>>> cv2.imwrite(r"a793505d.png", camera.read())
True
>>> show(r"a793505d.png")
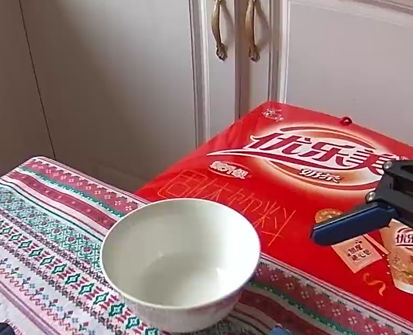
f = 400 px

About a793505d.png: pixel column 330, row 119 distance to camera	23 in
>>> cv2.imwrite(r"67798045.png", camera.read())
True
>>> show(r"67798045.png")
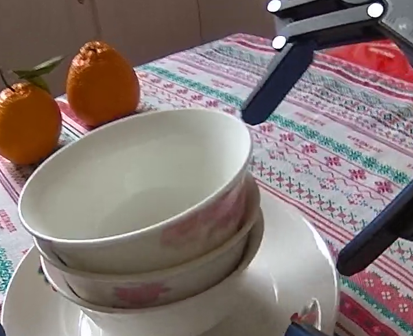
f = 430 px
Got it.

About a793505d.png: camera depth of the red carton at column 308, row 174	18 in
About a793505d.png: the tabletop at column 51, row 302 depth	11 in
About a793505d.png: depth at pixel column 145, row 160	40 in
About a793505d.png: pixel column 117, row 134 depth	40 in
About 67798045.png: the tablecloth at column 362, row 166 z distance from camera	15 in
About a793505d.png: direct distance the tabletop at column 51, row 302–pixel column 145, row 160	29 in
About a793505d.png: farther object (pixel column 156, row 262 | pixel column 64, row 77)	Pixel column 64, row 77
